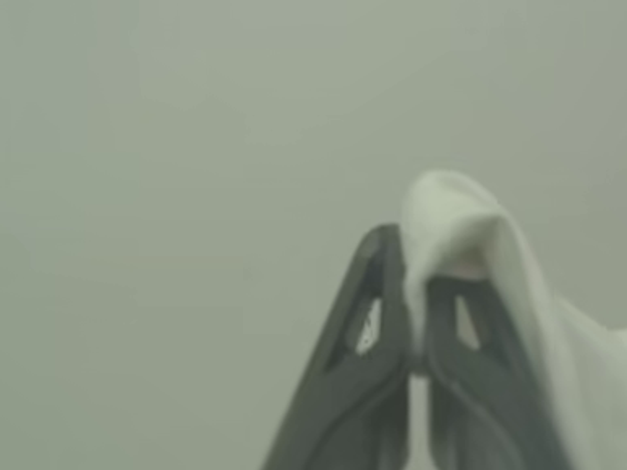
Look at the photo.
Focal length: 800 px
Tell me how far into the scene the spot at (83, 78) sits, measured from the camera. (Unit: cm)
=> About 46.9 centimetres
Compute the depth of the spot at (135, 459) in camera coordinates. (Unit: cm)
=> About 46.6 centimetres
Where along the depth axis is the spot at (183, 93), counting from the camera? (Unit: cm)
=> About 46.6 centimetres
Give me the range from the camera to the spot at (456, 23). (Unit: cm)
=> About 45.8 centimetres
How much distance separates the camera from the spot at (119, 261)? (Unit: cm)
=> About 46.8 centimetres
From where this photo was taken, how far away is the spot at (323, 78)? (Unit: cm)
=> About 46.2 centimetres
